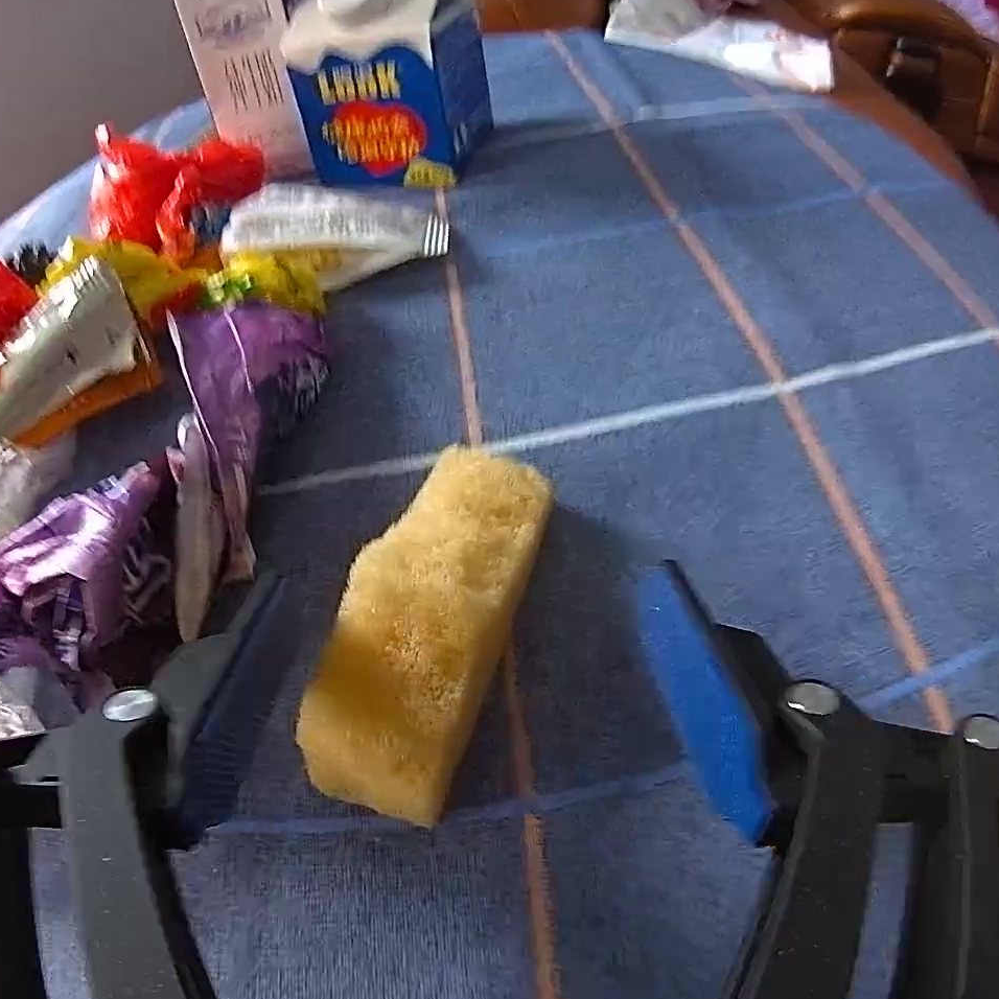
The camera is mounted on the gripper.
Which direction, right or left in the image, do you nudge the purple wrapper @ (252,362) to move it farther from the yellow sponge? left
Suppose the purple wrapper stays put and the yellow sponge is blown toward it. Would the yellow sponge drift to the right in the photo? no
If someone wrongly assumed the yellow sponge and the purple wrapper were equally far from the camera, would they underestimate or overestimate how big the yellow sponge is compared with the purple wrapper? overestimate
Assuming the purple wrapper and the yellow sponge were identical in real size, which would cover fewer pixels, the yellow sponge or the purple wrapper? the purple wrapper
